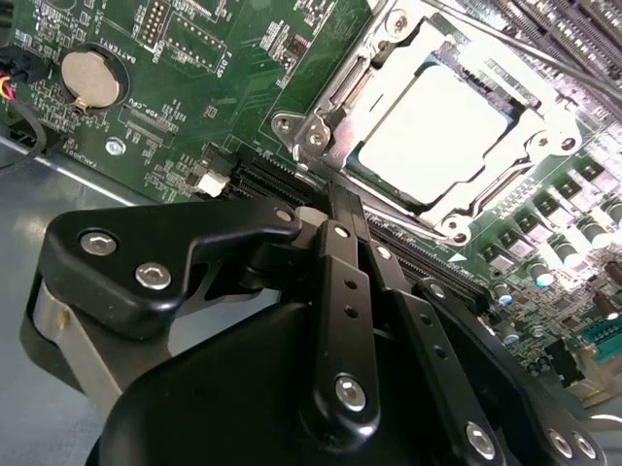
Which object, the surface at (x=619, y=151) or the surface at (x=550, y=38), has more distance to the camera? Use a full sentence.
In terms of distance to the camera, between the surface at (x=619, y=151) and the surface at (x=550, y=38) the larger belongs to the surface at (x=619, y=151).
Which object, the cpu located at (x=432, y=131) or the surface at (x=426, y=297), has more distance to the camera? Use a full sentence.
In terms of distance to the camera, between the cpu located at (x=432, y=131) and the surface at (x=426, y=297) the larger belongs to the cpu located at (x=432, y=131).
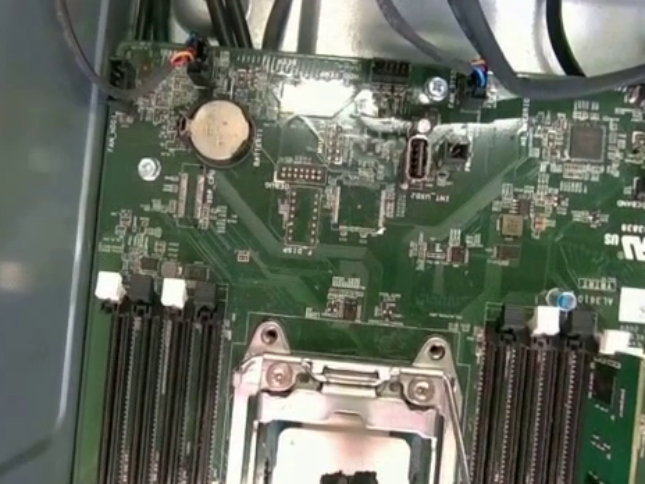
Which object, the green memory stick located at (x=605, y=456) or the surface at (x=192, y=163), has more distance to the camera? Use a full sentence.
In terms of distance to the camera, between the green memory stick located at (x=605, y=456) and the surface at (x=192, y=163) the larger belongs to the surface at (x=192, y=163).
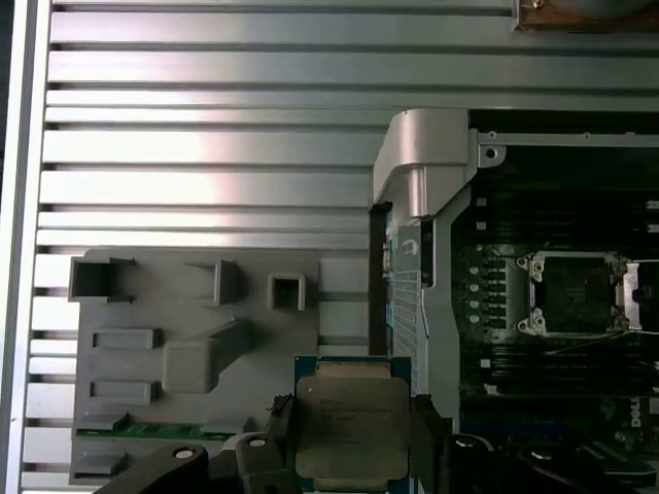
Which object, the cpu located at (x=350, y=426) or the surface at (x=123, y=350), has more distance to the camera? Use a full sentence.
In terms of distance to the camera, between the cpu located at (x=350, y=426) and the surface at (x=123, y=350) the larger belongs to the surface at (x=123, y=350).
